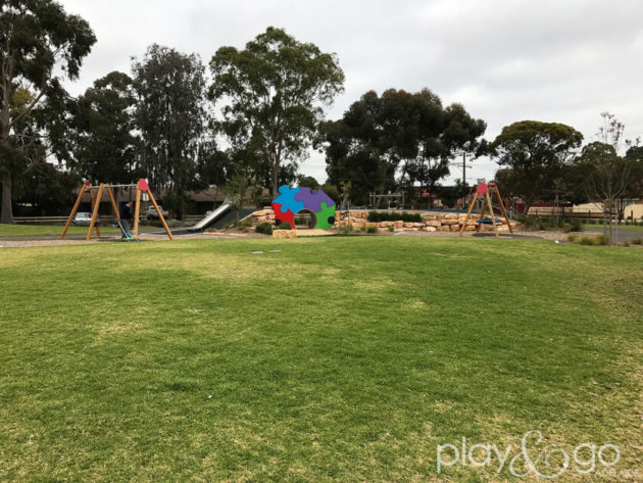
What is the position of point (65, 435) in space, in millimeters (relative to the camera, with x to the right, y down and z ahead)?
(-1686, 1279, 2725)

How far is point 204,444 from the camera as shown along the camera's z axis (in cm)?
264

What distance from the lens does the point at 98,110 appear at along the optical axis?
1827 inches

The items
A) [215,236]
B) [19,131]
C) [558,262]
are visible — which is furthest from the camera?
[19,131]

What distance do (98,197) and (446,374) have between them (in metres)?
19.6

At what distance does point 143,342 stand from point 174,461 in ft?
7.37

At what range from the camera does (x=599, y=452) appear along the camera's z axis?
103 inches

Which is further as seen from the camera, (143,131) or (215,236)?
(143,131)

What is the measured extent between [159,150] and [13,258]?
113 feet

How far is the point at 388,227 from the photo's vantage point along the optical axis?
27.7m

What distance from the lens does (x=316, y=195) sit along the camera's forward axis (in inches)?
1046

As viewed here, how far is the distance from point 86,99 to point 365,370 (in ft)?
133

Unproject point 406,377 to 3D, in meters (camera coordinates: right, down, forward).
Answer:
(0.75, 1.20, 3.65)

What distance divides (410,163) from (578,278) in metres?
43.3

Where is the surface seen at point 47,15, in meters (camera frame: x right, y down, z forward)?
(-21.17, -17.42, 31.91)

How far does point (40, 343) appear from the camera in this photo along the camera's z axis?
4379mm

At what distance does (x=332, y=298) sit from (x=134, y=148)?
44.5 meters

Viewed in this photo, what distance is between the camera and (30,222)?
126ft

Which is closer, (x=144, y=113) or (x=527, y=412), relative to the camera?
(x=527, y=412)

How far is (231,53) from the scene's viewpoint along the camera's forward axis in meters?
41.1

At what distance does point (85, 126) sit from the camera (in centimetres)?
3612

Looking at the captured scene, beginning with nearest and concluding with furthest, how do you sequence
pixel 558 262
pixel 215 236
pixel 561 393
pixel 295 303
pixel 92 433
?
pixel 92 433 < pixel 561 393 < pixel 295 303 < pixel 558 262 < pixel 215 236

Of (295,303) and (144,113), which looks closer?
(295,303)
